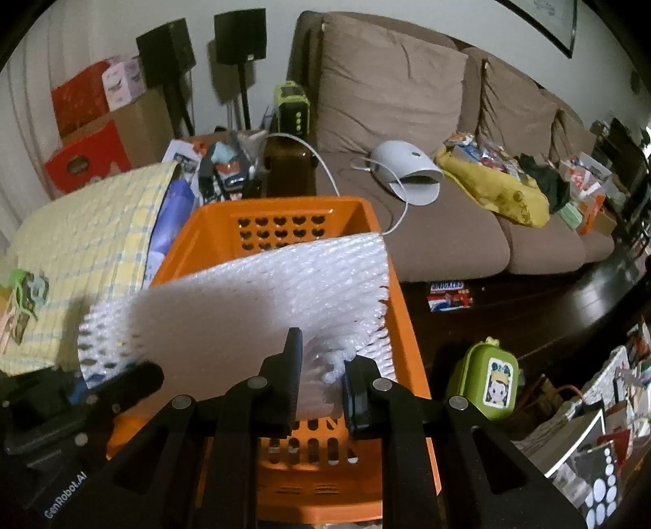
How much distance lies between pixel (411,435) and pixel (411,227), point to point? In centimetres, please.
The distance is about 54.7 cm.

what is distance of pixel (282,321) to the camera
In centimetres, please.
Approximately 12.9 cm.

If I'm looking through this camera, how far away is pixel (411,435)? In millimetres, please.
Roughly 55 mm.

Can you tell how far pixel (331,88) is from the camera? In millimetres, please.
Estimated at 624 mm.

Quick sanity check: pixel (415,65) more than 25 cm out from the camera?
Yes.

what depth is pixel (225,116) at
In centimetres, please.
Maybe 93.6 cm.

